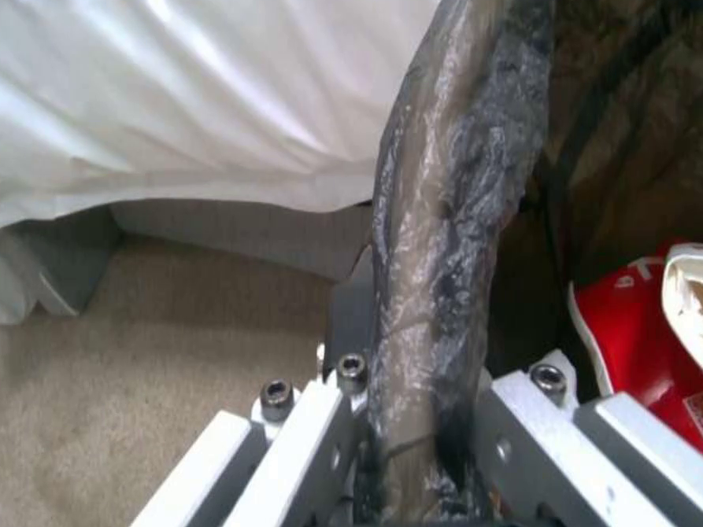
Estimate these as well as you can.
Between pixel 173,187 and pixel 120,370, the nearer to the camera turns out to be pixel 173,187.
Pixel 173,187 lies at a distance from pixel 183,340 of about 26 cm.
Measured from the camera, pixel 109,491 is 53 cm away.
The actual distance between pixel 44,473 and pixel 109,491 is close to 10 cm.
